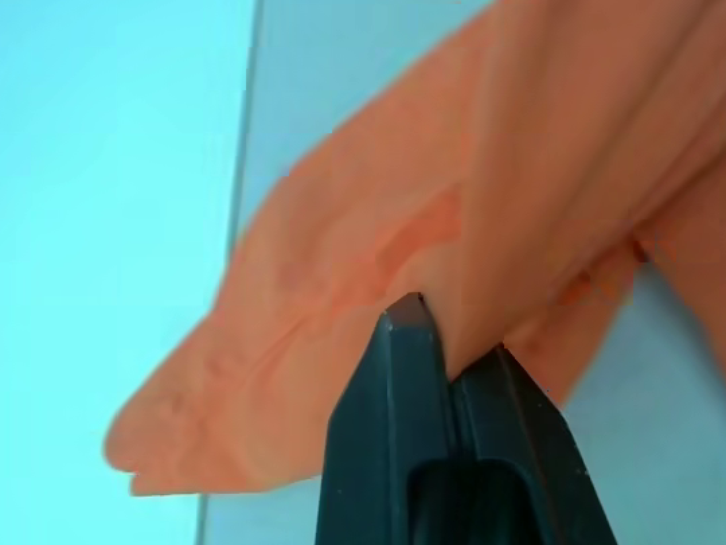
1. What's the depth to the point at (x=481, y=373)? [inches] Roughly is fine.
3
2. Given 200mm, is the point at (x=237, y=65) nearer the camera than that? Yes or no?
no
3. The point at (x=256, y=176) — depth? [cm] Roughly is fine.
29
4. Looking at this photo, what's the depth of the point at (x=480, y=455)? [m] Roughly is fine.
0.06
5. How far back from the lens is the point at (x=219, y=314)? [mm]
211
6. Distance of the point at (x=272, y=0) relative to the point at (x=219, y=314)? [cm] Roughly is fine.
20
